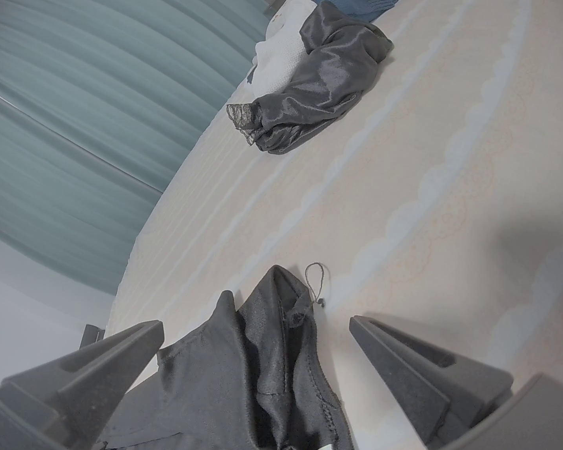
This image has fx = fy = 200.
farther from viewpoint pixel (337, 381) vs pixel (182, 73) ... pixel (182, 73)
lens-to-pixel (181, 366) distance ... 167 mm
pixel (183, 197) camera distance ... 574 mm
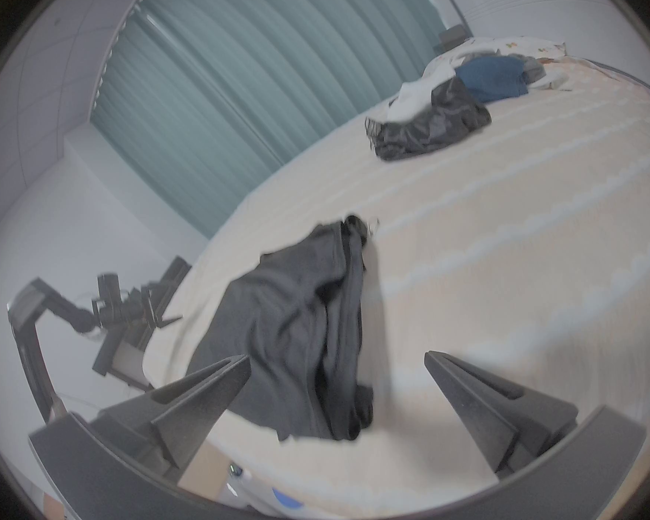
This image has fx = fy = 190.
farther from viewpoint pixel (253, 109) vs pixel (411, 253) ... pixel (253, 109)
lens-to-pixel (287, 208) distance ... 507 mm
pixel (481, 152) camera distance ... 184 mm
